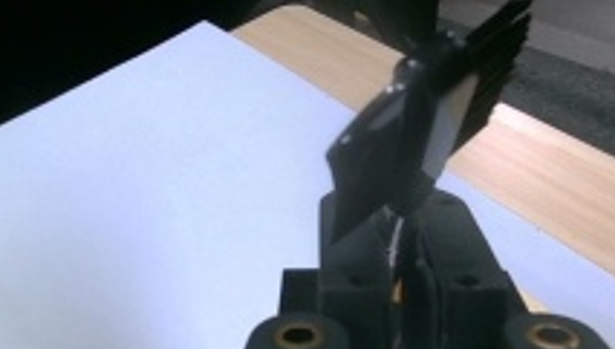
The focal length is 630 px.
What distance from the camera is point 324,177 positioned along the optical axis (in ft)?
1.391

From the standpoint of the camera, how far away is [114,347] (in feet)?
1.151

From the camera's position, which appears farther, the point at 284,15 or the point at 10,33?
the point at 10,33

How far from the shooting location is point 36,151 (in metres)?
0.502

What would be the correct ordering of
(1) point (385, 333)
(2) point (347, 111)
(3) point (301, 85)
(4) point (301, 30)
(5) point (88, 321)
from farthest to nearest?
(4) point (301, 30) → (3) point (301, 85) → (2) point (347, 111) → (5) point (88, 321) → (1) point (385, 333)

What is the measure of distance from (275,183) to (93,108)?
0.200 meters

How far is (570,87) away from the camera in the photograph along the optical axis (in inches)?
57.92

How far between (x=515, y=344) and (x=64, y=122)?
0.511m

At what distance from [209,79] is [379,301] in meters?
0.478

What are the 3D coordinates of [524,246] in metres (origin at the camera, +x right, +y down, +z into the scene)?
(0.124, 0.041, 0.353)

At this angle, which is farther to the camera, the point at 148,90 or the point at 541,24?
the point at 541,24

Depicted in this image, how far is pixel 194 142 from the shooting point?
476mm

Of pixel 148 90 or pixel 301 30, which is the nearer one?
pixel 148 90

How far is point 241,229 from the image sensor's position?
15.83 inches

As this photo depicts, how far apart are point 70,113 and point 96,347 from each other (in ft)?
0.808

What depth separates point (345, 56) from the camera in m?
0.565

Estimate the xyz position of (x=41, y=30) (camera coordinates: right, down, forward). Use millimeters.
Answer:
(-396, -215, 957)

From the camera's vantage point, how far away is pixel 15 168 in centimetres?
48.9

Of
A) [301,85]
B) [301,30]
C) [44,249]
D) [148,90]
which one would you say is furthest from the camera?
[301,30]

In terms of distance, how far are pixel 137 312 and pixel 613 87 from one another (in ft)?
4.532

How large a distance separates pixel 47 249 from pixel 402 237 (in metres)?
0.377

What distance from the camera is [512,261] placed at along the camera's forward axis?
1.135 feet

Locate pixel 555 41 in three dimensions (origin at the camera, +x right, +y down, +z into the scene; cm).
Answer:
(64.5, -34.4, 161.1)
